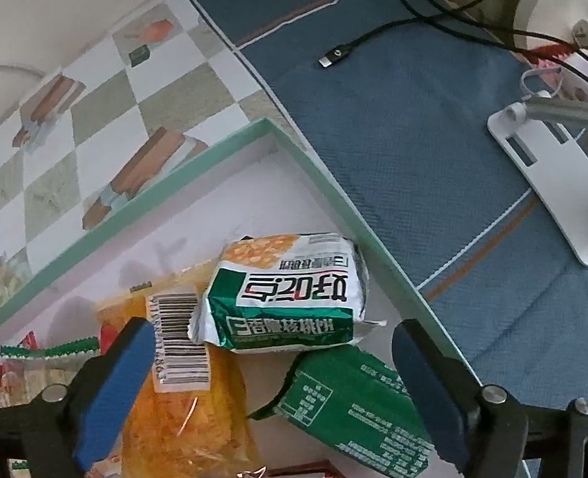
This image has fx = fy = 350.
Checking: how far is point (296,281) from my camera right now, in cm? 13.8 cm
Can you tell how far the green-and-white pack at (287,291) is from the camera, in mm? 134 mm
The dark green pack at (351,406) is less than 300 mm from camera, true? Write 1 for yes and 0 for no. 1
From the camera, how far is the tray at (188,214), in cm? 20.2 cm
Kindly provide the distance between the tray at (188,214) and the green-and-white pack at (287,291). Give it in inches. 3.8 in
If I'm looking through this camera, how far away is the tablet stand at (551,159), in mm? 175 mm
